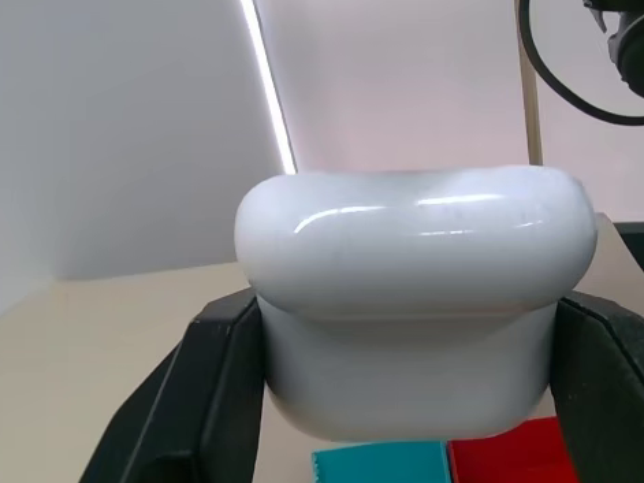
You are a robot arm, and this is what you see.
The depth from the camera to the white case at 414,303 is 8 cm.
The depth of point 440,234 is 7 cm.
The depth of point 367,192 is 8 cm.
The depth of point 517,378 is 8 cm.
